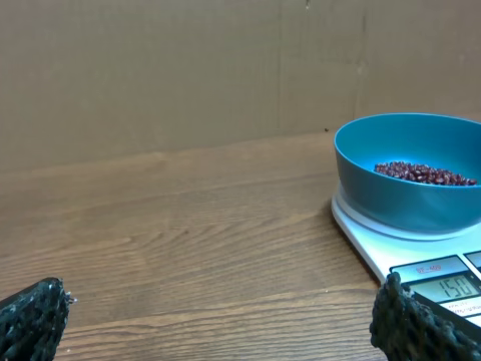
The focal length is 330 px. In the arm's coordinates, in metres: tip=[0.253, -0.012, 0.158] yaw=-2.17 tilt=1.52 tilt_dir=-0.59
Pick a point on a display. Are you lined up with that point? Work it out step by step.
Display: at (448, 289)
Going straight down, the gripper lands: below the image
Error right in the image ≈ 0.175 m
Error up in the image ≈ 0.127 m
Image right, in the arm's axes = (cos(yaw), sin(yaw)) = (cos(-2.17), sin(-2.17)) = (-0.564, -0.826)
Image up, in the arm's axes = (-sin(yaw), cos(yaw)) = (0.826, -0.564)
Move = error right * image right + error up * image up = 0.175 * (-0.564, -0.826) + 0.127 * (0.826, -0.564) = (0.006, -0.216) m
New position = tip + move = (0.253, -0.012) + (0.006, -0.216) = (0.259, -0.228) m
Distance to move = sqrt(0.006^2 + (-0.216)^2) = 0.216 m
Lined up (within 0.02 m)? 0.216 >= 0.02, so no
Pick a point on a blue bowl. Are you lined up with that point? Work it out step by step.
Blue bowl: at (450, 143)
Going straight down, the gripper lands: below the image
Error right in the image ≈ 0.249 m
Error up in the image ≈ 0.278 m
Image right, in the arm's axes = (cos(yaw), sin(yaw)) = (cos(-2.17), sin(-2.17)) = (-0.564, -0.826)
Image up, in the arm's axes = (-sin(yaw), cos(yaw)) = (0.826, -0.564)
Move = error right * image right + error up * image up = 0.249 * (-0.564, -0.826) + 0.278 * (0.826, -0.564) = (0.089, -0.362) m
New position = tip + move = (0.253, -0.012) + (0.089, -0.362) = (0.342, -0.374) m
Distance to move = sqrt(0.089^2 + (-0.362)^2) = 0.373 m
Lined up (within 0.02 m)? 0.373 >= 0.02, so no
